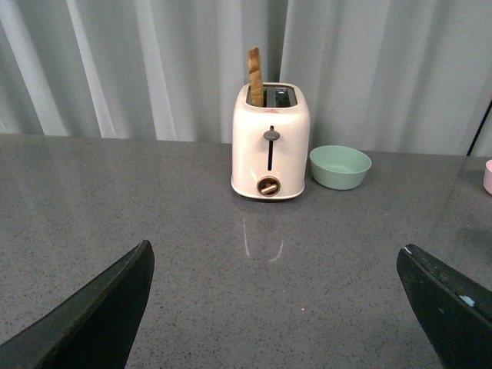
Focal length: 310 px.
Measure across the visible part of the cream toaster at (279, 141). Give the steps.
Physical span ≈ 12.3 cm
Opposite edges: (232, 140), (307, 142)
Span in the image = √((307 - 232)² + (142 - 140)²) = 75 px
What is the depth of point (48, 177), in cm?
63.1
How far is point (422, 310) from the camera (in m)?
0.09
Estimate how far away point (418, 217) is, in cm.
52.7
